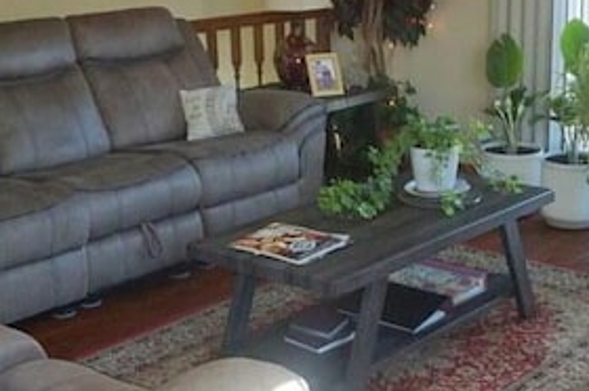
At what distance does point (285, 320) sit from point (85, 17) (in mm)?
1978

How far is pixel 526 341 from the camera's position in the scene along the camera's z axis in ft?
11.5

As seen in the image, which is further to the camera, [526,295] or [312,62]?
[312,62]

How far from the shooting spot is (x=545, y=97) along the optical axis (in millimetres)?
5121

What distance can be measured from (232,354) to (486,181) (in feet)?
3.60

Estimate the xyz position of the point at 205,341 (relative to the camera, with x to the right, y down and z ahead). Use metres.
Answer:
(-0.31, 0.51, 3.65)

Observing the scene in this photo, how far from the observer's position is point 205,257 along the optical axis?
3183 millimetres

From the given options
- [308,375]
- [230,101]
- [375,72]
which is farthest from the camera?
[375,72]

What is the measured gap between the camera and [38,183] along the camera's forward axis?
3925 millimetres

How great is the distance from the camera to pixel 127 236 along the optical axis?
4.02m

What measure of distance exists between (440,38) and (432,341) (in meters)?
2.48

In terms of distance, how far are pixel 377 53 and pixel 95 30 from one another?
161cm

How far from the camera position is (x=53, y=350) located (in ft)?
12.0

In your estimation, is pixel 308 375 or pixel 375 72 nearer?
pixel 308 375

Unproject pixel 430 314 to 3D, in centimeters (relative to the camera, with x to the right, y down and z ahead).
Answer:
(44, 39, 335)

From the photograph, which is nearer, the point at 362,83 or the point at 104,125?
the point at 104,125

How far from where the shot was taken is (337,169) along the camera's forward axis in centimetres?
545

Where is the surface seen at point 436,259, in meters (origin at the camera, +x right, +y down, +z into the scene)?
(0.59, 0.27, 4.27)

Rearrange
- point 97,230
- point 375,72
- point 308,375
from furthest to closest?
point 375,72
point 97,230
point 308,375

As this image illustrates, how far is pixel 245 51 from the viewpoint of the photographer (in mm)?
6636

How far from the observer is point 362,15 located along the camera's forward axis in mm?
5526

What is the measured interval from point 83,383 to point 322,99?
2.82 metres

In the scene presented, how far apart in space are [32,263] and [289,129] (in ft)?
4.51
